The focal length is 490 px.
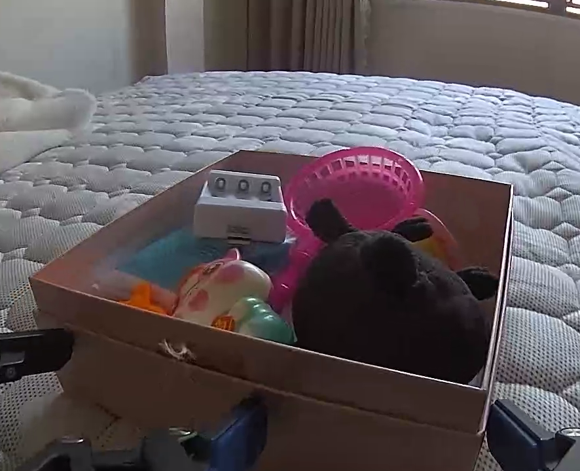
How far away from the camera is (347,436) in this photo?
0.126 m

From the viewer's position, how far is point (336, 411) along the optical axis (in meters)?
0.121

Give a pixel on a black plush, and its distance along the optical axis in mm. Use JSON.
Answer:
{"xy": [387, 301], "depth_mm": 157}

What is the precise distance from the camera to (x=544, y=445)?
88 mm

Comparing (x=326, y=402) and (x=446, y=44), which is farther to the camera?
(x=446, y=44)

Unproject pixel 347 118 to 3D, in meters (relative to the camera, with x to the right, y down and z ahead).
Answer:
(0.085, -0.183, 0.738)

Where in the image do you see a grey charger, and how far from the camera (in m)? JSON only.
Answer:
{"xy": [240, 210], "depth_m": 0.231}

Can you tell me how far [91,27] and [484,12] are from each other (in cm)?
144.7

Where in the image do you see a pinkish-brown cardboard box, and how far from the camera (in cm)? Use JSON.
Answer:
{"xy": [316, 374], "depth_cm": 12.1}

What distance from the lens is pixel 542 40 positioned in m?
1.651

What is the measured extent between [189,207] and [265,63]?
1945mm

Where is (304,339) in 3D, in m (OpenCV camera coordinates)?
(0.005, 0.036, 0.167)

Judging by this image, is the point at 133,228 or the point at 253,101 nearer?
the point at 133,228

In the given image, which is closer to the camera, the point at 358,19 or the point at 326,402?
the point at 326,402

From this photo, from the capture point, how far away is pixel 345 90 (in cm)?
99.5

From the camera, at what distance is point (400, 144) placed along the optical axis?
23.85 inches

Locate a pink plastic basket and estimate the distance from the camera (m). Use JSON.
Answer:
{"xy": [360, 184], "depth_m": 0.271}

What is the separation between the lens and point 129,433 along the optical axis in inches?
7.48

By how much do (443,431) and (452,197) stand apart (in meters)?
0.186

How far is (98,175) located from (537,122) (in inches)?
27.09

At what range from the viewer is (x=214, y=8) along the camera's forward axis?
185.4 centimetres
